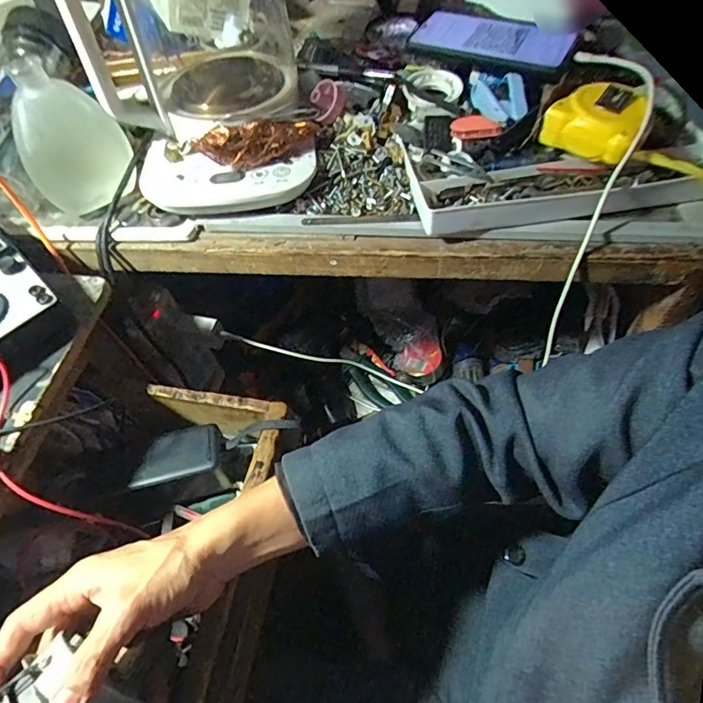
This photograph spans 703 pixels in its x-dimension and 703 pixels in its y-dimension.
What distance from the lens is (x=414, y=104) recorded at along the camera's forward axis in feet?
1.562

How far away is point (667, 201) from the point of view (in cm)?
42.6

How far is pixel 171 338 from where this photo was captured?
59.5 centimetres

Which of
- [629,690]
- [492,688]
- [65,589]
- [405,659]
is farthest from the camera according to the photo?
[405,659]

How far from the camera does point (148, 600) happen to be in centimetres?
30.6

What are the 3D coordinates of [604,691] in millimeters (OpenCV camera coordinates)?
(136, 183, 261)

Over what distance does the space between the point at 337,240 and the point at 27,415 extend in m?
0.295

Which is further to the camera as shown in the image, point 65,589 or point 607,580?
point 65,589

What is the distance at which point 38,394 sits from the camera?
1.291ft

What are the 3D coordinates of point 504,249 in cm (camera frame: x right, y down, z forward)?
(13.4, -8.9, 42.5)

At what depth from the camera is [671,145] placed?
17.39 inches

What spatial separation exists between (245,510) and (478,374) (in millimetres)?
483

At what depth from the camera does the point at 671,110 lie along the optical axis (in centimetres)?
44.7

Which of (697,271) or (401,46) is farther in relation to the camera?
(401,46)

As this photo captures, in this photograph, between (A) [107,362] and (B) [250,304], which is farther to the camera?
(B) [250,304]

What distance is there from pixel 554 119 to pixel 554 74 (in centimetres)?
6.9

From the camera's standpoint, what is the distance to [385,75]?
19.61 inches

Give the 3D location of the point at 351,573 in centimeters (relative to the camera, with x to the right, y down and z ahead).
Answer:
(0.0, 27.3, 59.6)

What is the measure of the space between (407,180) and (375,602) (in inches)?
19.02

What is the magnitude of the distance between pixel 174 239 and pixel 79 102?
0.143 m

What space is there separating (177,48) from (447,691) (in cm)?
74.6

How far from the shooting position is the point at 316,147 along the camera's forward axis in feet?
1.567

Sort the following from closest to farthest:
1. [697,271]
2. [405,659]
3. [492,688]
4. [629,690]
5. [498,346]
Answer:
1. [629,690]
2. [492,688]
3. [697,271]
4. [405,659]
5. [498,346]
